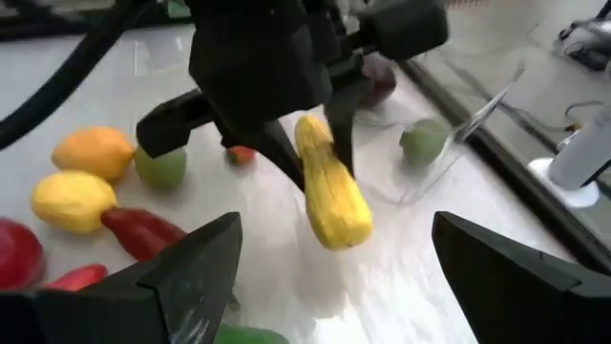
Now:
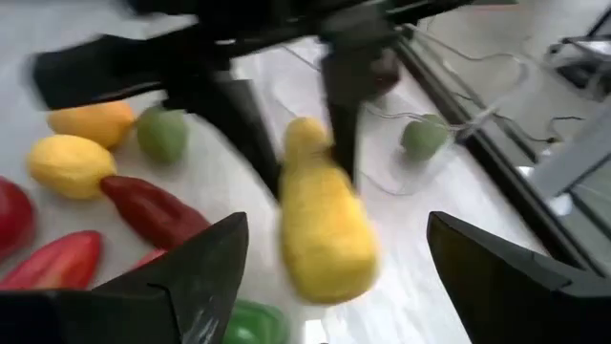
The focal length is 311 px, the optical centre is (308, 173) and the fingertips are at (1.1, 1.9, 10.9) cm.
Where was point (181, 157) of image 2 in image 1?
[183, 183]
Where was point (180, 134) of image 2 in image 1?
[180, 160]
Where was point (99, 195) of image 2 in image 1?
[102, 228]
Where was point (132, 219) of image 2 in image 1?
[133, 250]
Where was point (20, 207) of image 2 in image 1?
[26, 246]
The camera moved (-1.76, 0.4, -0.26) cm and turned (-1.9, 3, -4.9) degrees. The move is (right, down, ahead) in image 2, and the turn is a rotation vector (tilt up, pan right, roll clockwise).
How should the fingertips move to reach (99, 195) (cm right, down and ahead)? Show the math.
In image 1: (102, 228)
Lens distortion: small
Corrected for the turn = (102, 228) rotated by (1.9, -3, 4.9) degrees = (75, 200)
Parallax in x = 75 - 99 = -24 px
Pixels from centre = 75 - 308 = -233 px
Depth = (focal length · move right - pixels from centre · move ahead) / parallax = (311 · (-1.76) - (-233) · (-0.26)) / (-24) = (-547.36 - 60.58) / (-24) = -607.94 / (-24) = 25.3 cm
Right of the camera ≈ -17.2 cm
Down from the camera ≈ 1.8 cm
From the fingertips = (right, down, depth) - fingertips = (-17.2, 1.8, 25.3) - (1.1, 1.9, 10.9) = (-18.3, -0.1, 14.4) cm
Would closing now pinch that exact spot? no
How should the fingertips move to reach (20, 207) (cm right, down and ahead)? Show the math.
In image 1: (26, 246)
Lens distortion: small
Corrected for the turn = (26, 246) rotated by (1.9, -3, 4.9) degrees = (-8, 213)
Parallax in x = -8 - 20 = -28 px
Pixels from centre = -8 - 308 = -316 px
Depth = (focal length · move right - pixels from centre · move ahead) / parallax = (311 · (-1.76) - (-316) · (-0.26)) / (-28) = (-547.36 - 82.16) / (-28) = -629.52 / (-28) = 22.5 cm
Right of the camera ≈ -21.1 cm
Down from the camera ≈ 2.5 cm
From the fingertips = (right, down, depth) - fingertips = (-21.1, 2.5, 22.5) - (1.1, 1.9, 10.9) = (-22.2, 0.6, 11.6) cm
Would closing now pinch that exact spot? no
